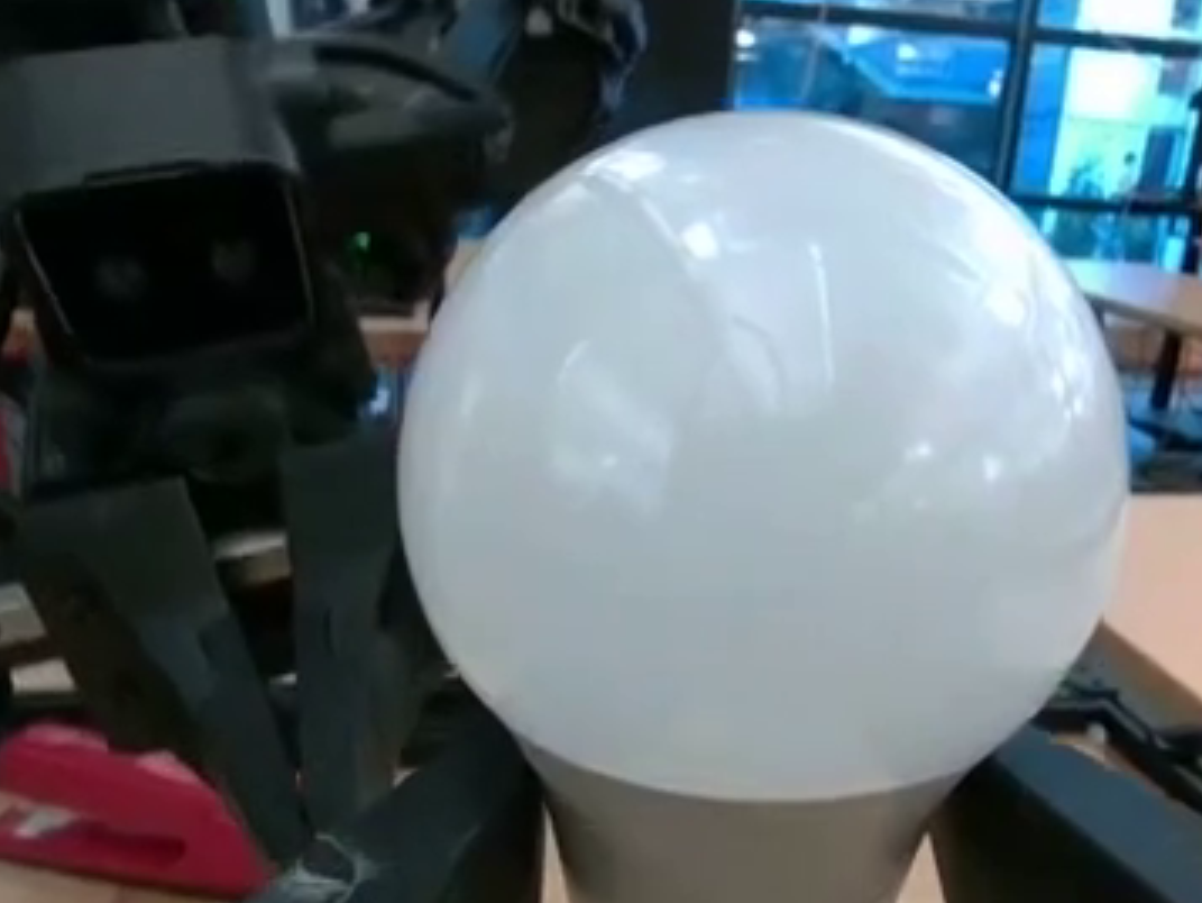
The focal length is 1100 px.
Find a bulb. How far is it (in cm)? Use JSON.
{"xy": [765, 466], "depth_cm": 6.7}
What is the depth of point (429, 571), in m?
0.076
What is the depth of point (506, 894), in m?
0.082
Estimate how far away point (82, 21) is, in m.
0.213
